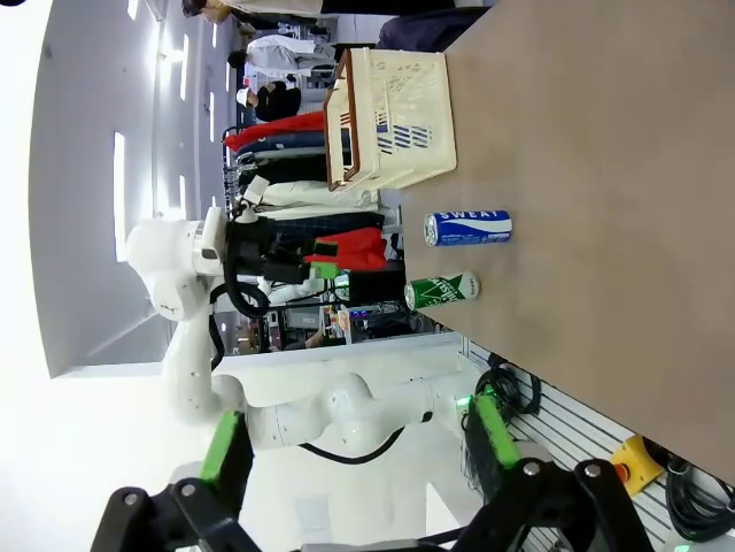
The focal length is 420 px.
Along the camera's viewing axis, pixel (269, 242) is 0.601 meters out.
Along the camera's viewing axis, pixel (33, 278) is 1.697 meters out.
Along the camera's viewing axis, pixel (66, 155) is 2.036 meters out.
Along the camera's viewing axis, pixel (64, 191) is 2.054 meters out.
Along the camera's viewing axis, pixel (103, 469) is 1.817 meters out.
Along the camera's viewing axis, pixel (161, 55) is 3.810 meters out.
